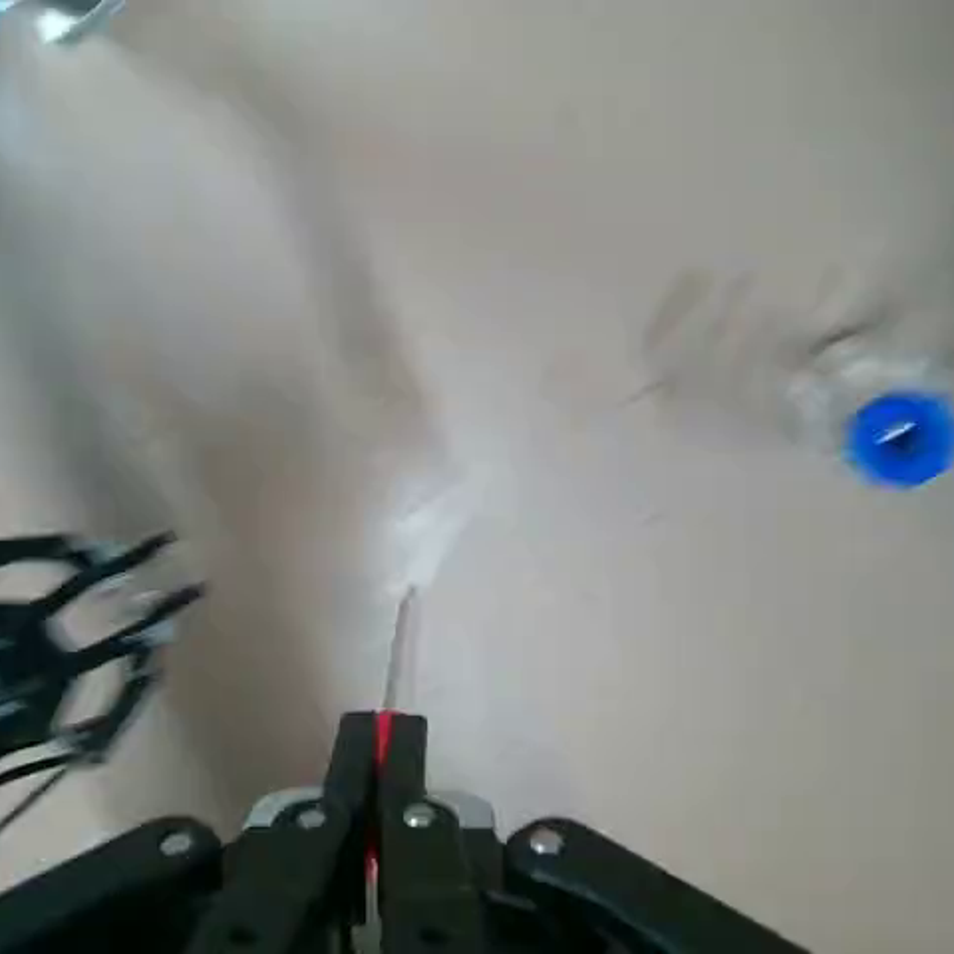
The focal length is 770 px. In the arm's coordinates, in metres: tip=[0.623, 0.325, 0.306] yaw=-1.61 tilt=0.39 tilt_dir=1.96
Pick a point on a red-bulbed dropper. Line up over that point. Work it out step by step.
Red-bulbed dropper: pixel (400, 658)
Spot straight below the gripper: (607, 438)
Gap right in the image ≈ -0.129 m
Gap up in the image ≈ -0.161 m
Image right, in the arm's axes = (cos(yaw), sin(yaw)) = (cos(-1.61), sin(-1.61)) = (-0.039, -0.999)
Image up, in the arm's axes = (-sin(yaw), cos(yaw)) = (0.999, -0.039)
Move = gap right · image right + gap up · image up = -0.129 · (-0.039, -0.999) + (-0.161) · (0.999, -0.039) = (-0.156, 0.135) m
Goal = tip + move = (0.623, 0.325) + (-0.156, 0.135) = (0.467, 0.460) m
Distance to move = √((-0.156)² + 0.135²) = 0.206 m
Lined up before moving (within 0.02 m)? 0.206 ≥ 0.02, so no
